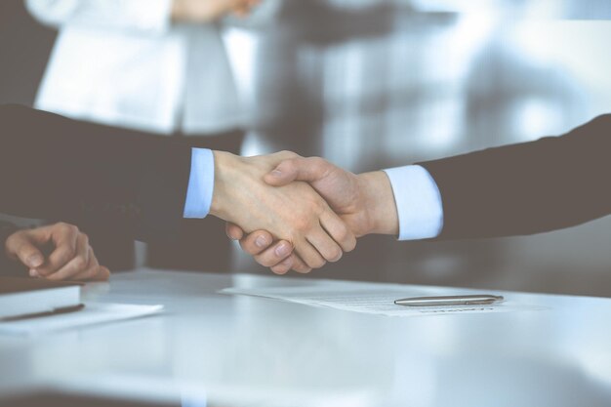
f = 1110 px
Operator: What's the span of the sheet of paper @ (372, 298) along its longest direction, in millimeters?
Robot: around 353 mm
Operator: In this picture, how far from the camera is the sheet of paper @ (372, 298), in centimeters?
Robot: around 123.6 cm
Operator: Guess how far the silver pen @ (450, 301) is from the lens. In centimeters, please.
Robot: around 116.7 cm
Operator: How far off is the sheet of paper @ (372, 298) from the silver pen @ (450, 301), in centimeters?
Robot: around 10.5 cm
